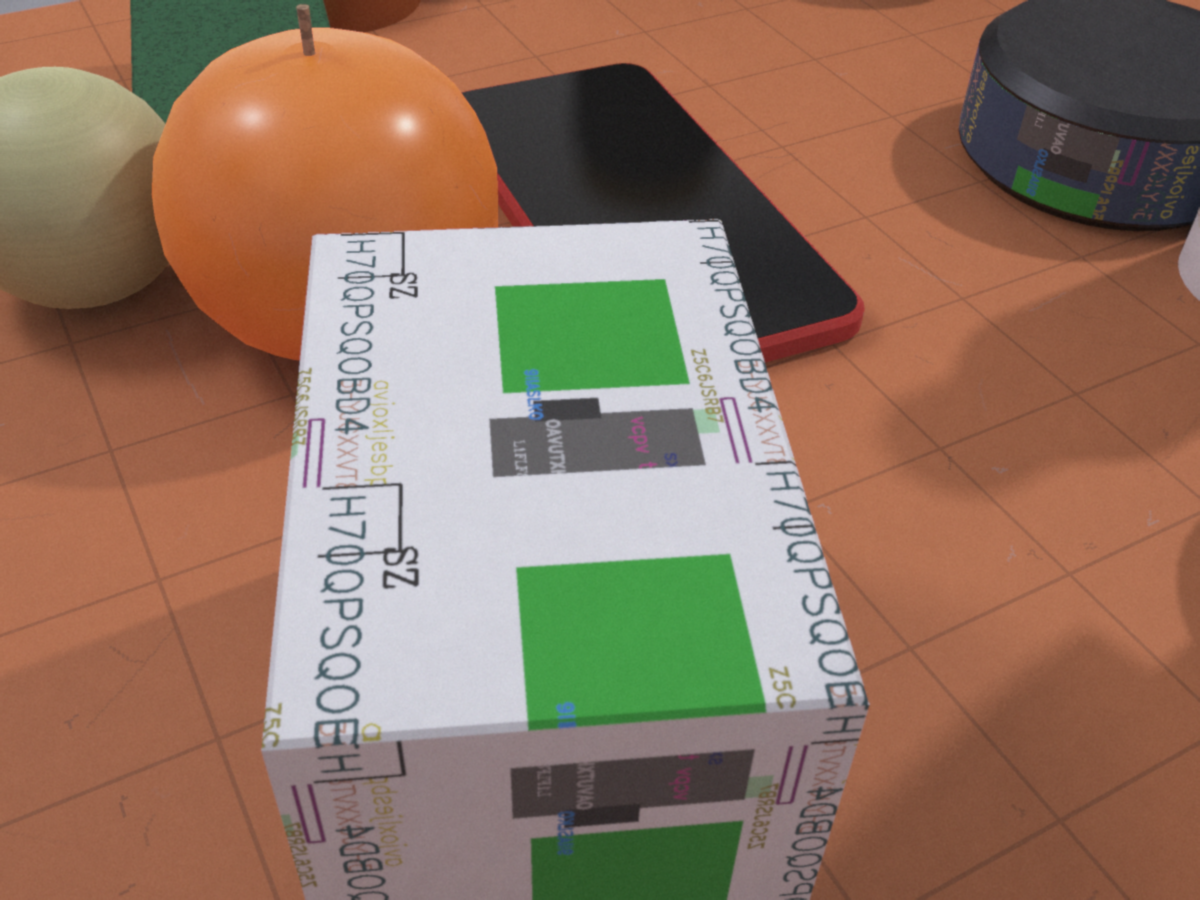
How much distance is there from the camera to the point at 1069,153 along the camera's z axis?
339mm

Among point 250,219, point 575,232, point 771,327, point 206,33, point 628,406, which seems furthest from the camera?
point 206,33

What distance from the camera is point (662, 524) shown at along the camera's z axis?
0.537ft

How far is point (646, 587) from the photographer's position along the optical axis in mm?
156

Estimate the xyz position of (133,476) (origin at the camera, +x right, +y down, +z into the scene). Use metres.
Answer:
(-0.102, 0.006, 0.274)

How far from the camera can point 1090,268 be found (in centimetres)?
33.9

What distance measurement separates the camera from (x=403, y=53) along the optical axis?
275mm

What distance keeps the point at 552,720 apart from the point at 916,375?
0.620 feet

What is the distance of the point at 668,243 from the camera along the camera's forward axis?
0.209 meters

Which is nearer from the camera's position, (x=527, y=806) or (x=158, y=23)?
(x=527, y=806)

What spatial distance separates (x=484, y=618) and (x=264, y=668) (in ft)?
0.335

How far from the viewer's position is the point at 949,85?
410 millimetres

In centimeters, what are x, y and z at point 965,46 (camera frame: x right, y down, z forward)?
(12.5, -13.8, 43.0)

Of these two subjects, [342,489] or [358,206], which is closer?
[342,489]

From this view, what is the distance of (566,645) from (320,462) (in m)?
0.045

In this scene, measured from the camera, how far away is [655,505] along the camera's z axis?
16.6 centimetres

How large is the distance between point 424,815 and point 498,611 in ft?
0.086

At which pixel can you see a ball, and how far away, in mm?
(76,189), 277 mm
